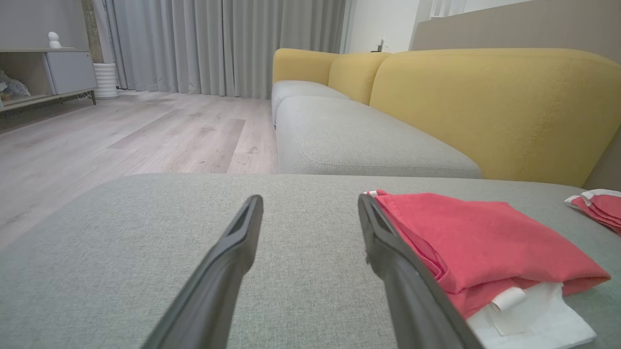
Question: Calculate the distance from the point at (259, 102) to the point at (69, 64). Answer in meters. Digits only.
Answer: 1.87

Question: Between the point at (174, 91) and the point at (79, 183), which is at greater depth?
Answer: point at (174, 91)

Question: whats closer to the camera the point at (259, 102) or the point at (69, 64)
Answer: point at (69, 64)

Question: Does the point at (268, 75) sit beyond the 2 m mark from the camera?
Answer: yes

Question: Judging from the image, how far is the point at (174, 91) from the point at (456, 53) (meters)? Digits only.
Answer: 3.45

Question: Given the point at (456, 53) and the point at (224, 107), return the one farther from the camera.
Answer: point at (224, 107)

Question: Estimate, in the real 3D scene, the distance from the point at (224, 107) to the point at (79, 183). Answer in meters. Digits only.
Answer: 1.89

